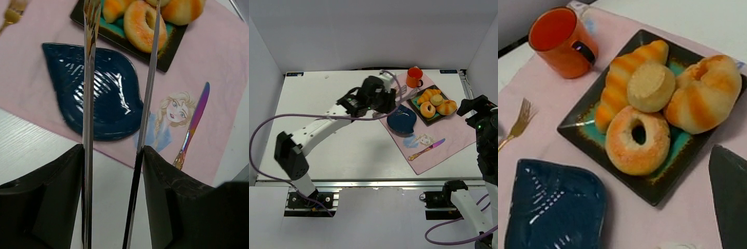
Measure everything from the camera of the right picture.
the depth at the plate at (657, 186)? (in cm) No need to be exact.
52 centimetres or so.
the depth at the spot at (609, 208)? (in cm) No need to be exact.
54 centimetres or so.
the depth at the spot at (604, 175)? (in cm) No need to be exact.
57 centimetres or so.
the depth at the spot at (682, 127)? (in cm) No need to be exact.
52 centimetres or so.
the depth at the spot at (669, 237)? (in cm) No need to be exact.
50 centimetres or so.
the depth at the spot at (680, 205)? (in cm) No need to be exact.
51 centimetres or so.
